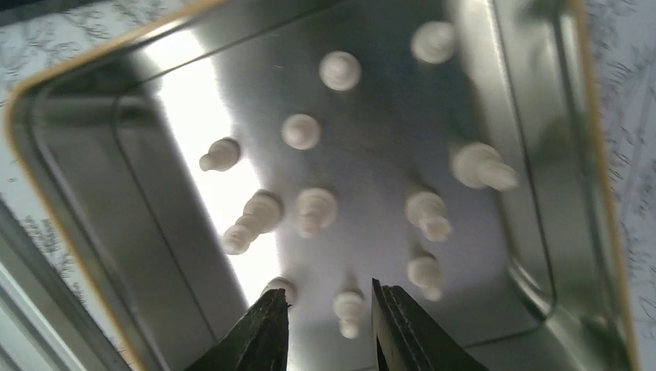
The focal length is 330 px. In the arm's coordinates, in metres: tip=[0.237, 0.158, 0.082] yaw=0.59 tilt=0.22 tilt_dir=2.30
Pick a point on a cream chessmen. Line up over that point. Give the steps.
Cream chessmen: pixel (301, 131)
Going straight down, the gripper lands at: (342, 224)
Error right in the image ≈ -0.018 m
Error up in the image ≈ 0.047 m
Image right, in the arm's axes = (cos(yaw), sin(yaw)) = (cos(0.59), sin(0.59)) = (0.831, 0.556)
Image up, in the arm's axes = (-sin(yaw), cos(yaw)) = (-0.556, 0.831)
Move = error right · image right + error up · image up = -0.018 · (0.831, 0.556) + 0.047 · (-0.556, 0.831) = (-0.041, 0.029) m
Target = tip + move = (0.237, 0.158) + (-0.041, 0.029) = (0.196, 0.187) m
Length of the move = √((-0.041)² + 0.029²) = 0.050 m
Lined up to begin with (within 0.02 m)? 0.050 ≥ 0.02, so no
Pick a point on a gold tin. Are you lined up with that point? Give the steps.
Gold tin: pixel (379, 116)
Going straight down, the gripper lands at: (342, 224)
Error right in the image ≈ 0.017 m
Error up in the image ≈ 0.052 m
Image right, in the arm's axes = (cos(yaw), sin(yaw)) = (cos(0.59), sin(0.59)) = (0.831, 0.556)
Image up, in the arm's axes = (-sin(yaw), cos(yaw)) = (-0.556, 0.831)
Move = error right · image right + error up · image up = 0.017 · (0.831, 0.556) + 0.052 · (-0.556, 0.831) = (-0.015, 0.053) m
Target = tip + move = (0.237, 0.158) + (-0.015, 0.053) = (0.222, 0.211) m
Length of the move = √((-0.015)² + 0.053²) = 0.055 m
Lined up (within 0.02 m)? 0.055 ≥ 0.02, so no
